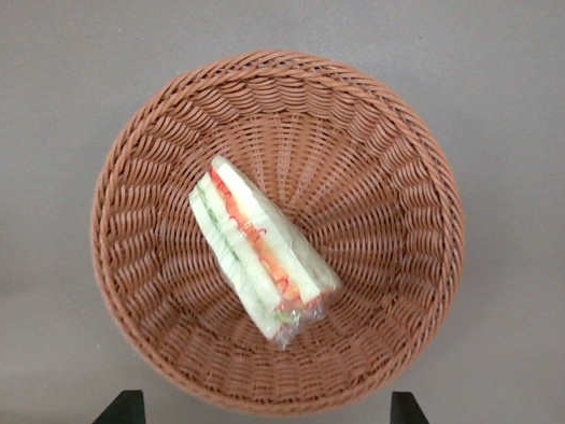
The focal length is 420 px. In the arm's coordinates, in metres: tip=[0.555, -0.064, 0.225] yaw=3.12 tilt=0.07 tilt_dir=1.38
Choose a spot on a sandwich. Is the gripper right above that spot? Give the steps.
Sandwich: at (260, 249)
Going straight down, the gripper lands at: (283, 310)
Error right in the image ≈ -0.015 m
Error up in the image ≈ 0.035 m
Image right, in the arm's axes = (cos(yaw), sin(yaw)) = (cos(3.12), sin(3.12)) = (-1.000, 0.022)
Image up, in the arm's axes = (-sin(yaw), cos(yaw)) = (-0.022, -1.000)
Move = error right × image right + error up × image up = -0.015 × (-1.000, 0.022) + 0.035 × (-0.022, -1.000) = (0.014, -0.035) m
Target = tip + move = (0.555, -0.064) + (0.014, -0.035) = (0.569, -0.099) m
Distance to move = √(0.014² + (-0.035)²) = 0.038 m
Lined up (within 0.02 m)? 0.038 ≥ 0.02, so no
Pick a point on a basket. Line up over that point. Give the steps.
Basket: at (385, 215)
Going straight down, the gripper lands at: (283, 310)
Error right in the image ≈ 0.084 m
Error up in the image ≈ 0.045 m
Image right, in the arm's axes = (cos(yaw), sin(yaw)) = (cos(3.12), sin(3.12)) = (-1.000, 0.022)
Image up, in the arm's axes = (-sin(yaw), cos(yaw)) = (-0.022, -1.000)
Move = error right × image right + error up × image up = 0.084 × (-1.000, 0.022) + 0.045 × (-0.022, -1.000) = (-0.085, -0.043) m
Target = tip + move = (0.555, -0.064) + (-0.085, -0.043) = (0.470, -0.107) m
Distance to move = √((-0.085)² + (-0.043)²) = 0.095 m
Lined up already (within 0.02 m)? 0.095 ≥ 0.02, so no
